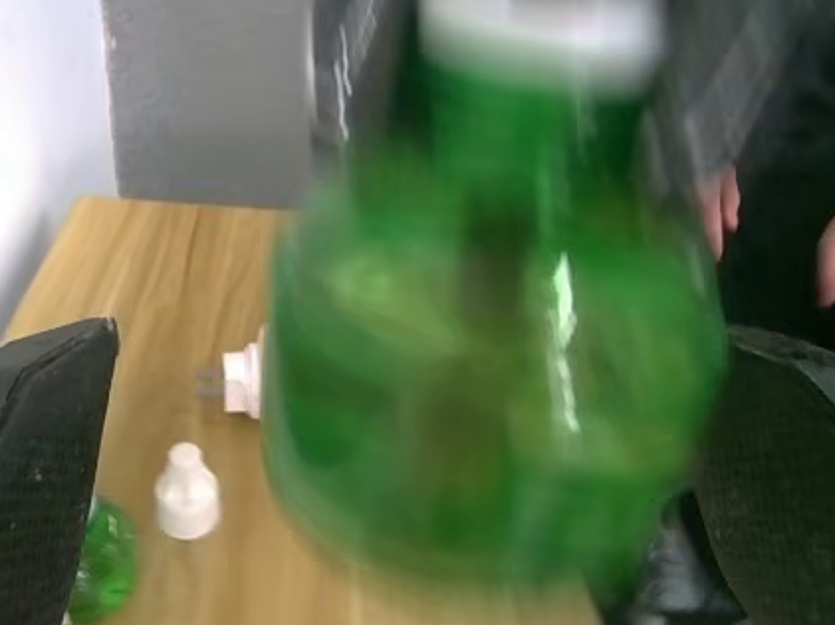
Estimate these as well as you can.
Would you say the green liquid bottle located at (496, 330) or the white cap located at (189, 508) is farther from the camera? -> the white cap
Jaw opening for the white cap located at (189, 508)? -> 1.0 in
